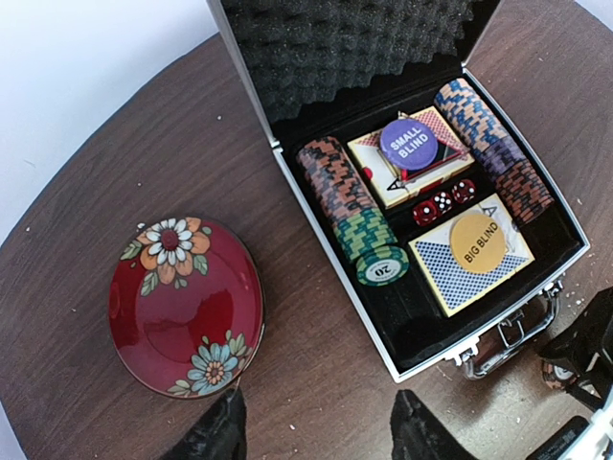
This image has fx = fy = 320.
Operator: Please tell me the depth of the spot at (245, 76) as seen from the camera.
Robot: 15.1 centimeters
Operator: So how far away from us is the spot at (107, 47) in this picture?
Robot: 27.6 centimeters
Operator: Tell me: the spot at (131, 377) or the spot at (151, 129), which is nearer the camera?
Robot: the spot at (131, 377)
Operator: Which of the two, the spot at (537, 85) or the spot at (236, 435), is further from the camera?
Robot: the spot at (537, 85)
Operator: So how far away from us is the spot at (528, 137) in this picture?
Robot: 27.1 centimeters
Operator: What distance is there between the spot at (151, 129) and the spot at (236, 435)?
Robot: 34.3 centimeters
